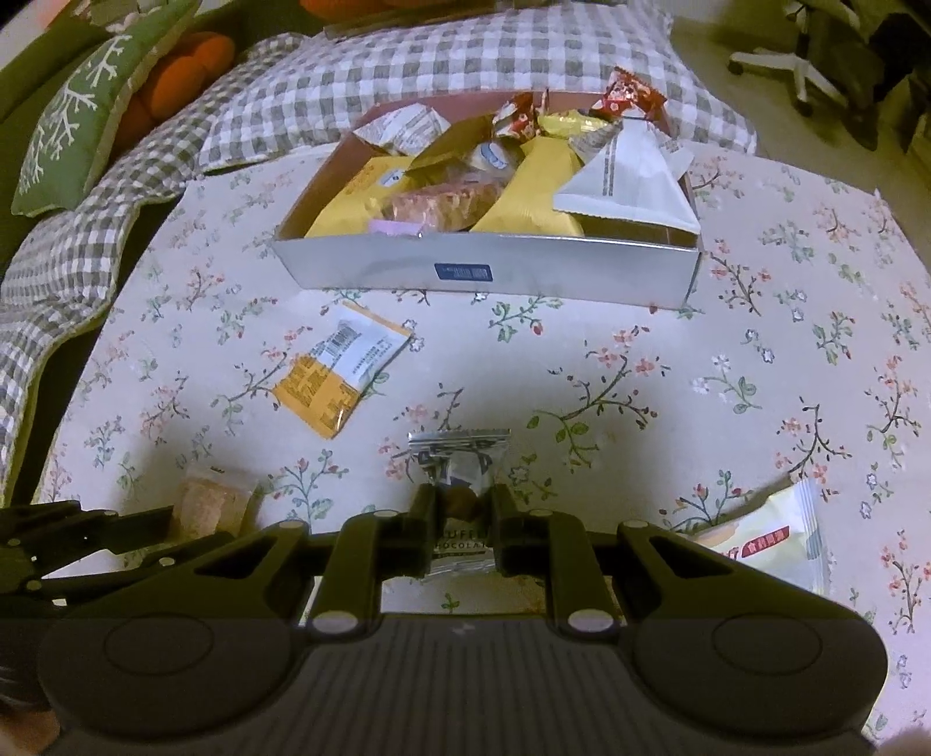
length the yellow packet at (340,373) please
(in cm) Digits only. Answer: 7.0
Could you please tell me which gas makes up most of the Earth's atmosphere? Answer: Nitrogen makes up most of the Earth's atmosphere, at about 78 percent of dry air.
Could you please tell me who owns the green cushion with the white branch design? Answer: I'm sorry, but the photo doesn't show who owns the cushion.
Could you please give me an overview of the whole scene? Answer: The scene looks like an indoor room, with a pale floral cloth covering the surface in front of the camera. An open box of assorted packets sits towards the back, a few more packets lie loose on the cloth, and a black gripper extends from the bottom edge. Behind are grey-and-white checked fabric, a green cushion with a white branch design, and the wheeled base of a chair.
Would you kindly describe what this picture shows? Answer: A black robotic gripper reaches over a floral-patterned surface with several wrapped packets on it, and an open box full of more packets sits behind them.
